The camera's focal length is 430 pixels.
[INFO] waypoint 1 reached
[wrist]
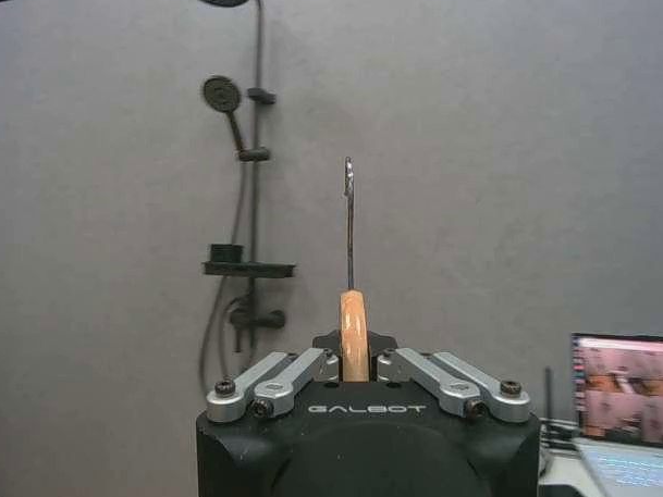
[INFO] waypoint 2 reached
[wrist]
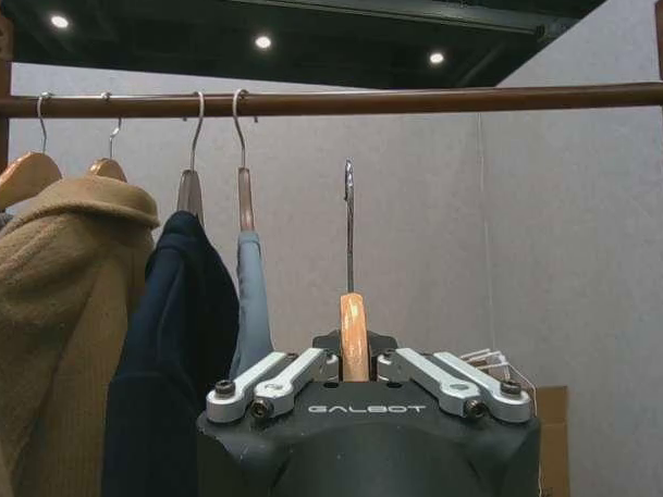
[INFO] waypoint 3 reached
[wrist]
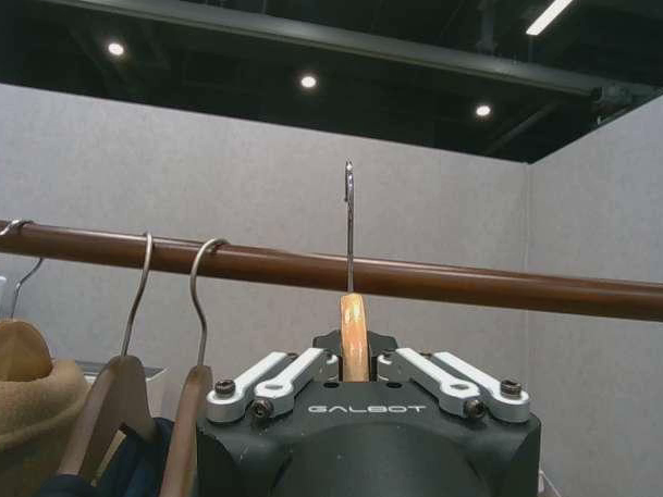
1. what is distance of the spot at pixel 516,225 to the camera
The spot at pixel 516,225 sits about 1.85 m away.
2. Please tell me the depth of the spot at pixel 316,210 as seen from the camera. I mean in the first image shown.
Estimated at 1.37 m.
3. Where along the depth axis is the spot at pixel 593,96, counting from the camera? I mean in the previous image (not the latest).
Maybe 0.43 m.
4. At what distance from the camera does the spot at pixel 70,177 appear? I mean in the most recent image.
About 1.69 m.
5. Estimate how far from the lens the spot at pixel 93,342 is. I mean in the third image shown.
Close to 1.62 m.
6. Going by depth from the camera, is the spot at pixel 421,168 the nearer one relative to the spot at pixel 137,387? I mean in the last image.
no
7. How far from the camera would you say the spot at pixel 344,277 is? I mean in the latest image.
Depth: 0.27 m.
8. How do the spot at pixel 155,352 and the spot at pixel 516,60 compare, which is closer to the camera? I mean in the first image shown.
The spot at pixel 516,60 is in front.
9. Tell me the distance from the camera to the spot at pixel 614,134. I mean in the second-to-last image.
Estimated at 1.09 m.
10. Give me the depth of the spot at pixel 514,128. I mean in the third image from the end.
The camera is 1.19 m from the spot at pixel 514,128.
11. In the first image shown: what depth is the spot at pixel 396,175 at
Maybe 1.29 m.
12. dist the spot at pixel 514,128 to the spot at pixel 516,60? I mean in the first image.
roughly 0.19 m
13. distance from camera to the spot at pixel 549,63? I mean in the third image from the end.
The depth is 1.16 m.
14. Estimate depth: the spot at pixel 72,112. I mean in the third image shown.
Looks like 1.71 m.
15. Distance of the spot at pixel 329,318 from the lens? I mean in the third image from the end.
Around 1.36 m.
